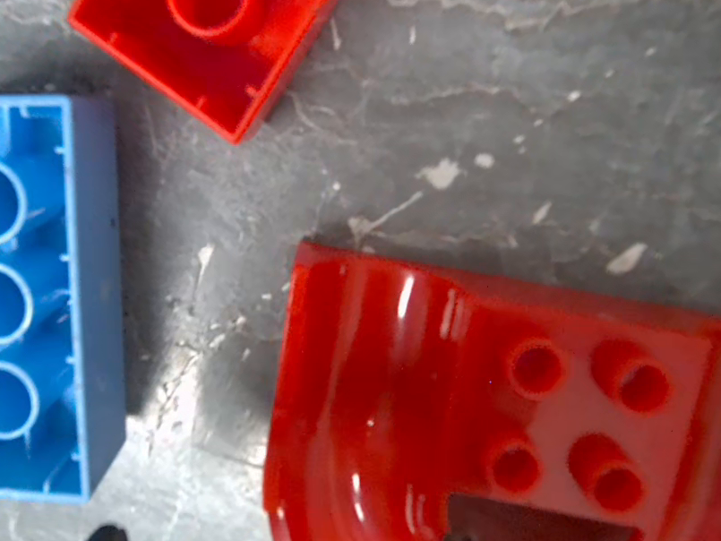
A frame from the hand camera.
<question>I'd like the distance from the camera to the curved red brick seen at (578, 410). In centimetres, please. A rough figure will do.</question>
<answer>10 cm</answer>
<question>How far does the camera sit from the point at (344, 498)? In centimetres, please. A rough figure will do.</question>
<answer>12 cm</answer>
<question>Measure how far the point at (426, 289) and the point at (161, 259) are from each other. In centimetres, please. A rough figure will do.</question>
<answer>5 cm</answer>
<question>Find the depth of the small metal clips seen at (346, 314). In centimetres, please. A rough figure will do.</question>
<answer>not visible</answer>
